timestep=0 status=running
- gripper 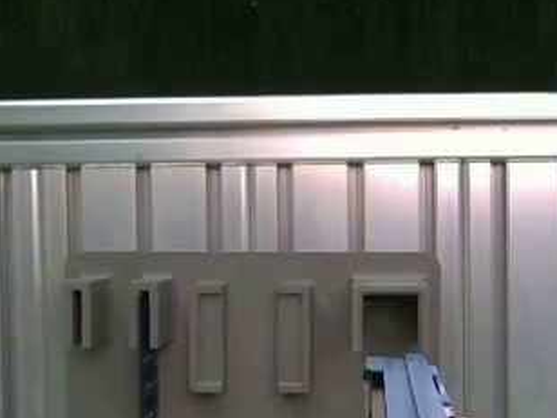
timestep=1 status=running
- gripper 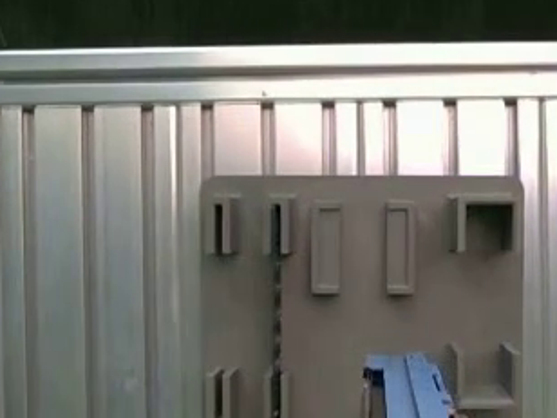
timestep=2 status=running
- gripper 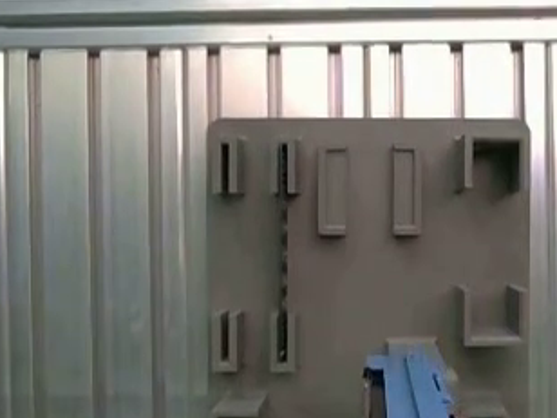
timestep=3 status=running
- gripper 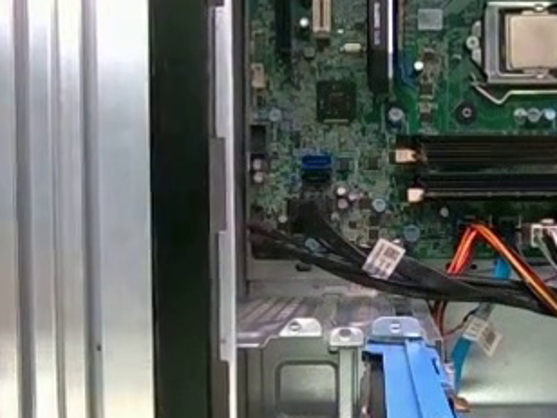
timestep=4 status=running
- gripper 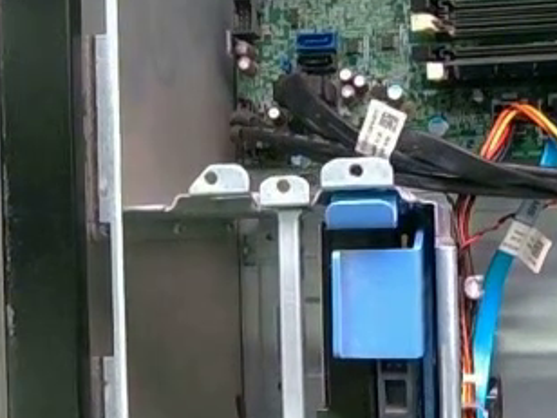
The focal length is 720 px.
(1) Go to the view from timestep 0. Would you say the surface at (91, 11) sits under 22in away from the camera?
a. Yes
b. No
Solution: b
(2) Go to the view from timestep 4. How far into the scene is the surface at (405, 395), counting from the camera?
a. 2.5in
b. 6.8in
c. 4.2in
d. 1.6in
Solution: b
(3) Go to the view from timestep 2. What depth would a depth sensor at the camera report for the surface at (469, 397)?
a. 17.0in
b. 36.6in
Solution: a
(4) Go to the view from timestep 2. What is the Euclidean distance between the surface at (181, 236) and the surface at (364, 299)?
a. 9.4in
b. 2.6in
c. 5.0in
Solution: c
